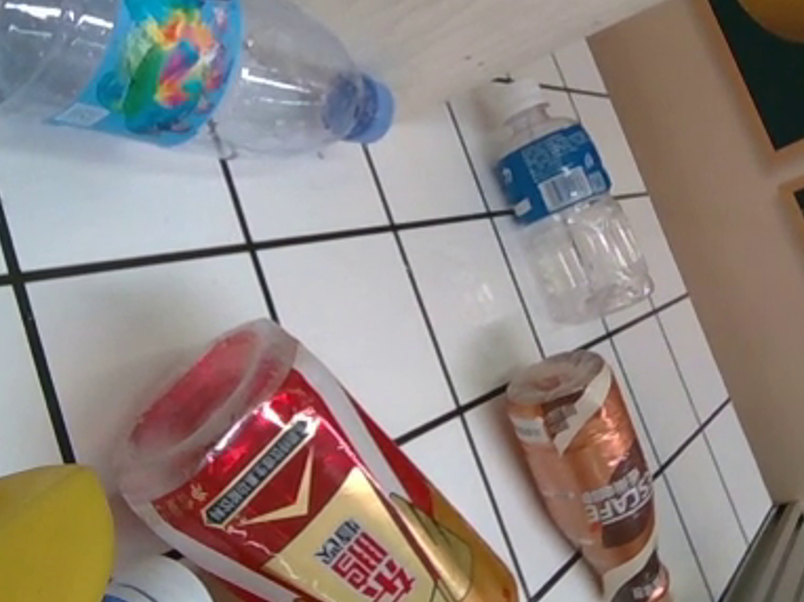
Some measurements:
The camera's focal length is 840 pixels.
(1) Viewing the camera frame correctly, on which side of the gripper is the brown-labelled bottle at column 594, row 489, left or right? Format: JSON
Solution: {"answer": "right"}
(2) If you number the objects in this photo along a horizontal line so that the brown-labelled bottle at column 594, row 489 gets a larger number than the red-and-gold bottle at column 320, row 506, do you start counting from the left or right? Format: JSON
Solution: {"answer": "left"}
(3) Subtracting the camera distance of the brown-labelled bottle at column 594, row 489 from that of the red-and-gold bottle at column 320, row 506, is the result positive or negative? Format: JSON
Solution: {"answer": "negative"}
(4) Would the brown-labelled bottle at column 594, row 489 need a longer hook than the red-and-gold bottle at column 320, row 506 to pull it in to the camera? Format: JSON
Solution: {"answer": "yes"}
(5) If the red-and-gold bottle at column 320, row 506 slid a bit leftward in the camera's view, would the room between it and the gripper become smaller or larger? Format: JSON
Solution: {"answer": "larger"}
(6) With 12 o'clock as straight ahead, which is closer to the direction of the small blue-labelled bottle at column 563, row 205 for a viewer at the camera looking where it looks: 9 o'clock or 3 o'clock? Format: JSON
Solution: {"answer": "3 o'clock"}
